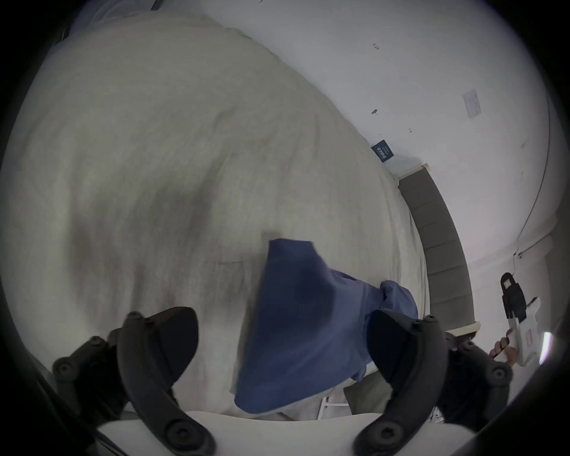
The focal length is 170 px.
> camera to the spot at pixel x=222, y=135 distance pls
[centimetres] Answer in a sentence.
The distance between the camera and the spot at pixel x=222, y=135 comes out to 16.2 centimetres.
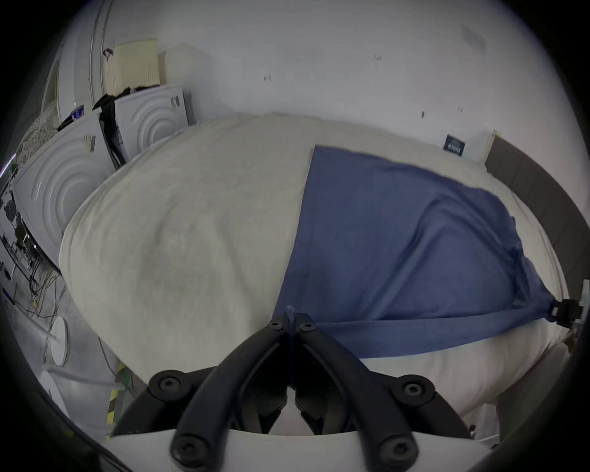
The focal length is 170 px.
> camera to the spot at pixel x=421, y=110 distance pls
[centimetres] Answer in a sentence.
The distance between the camera and the spot at pixel x=421, y=110 comes out to 68.8 centimetres.
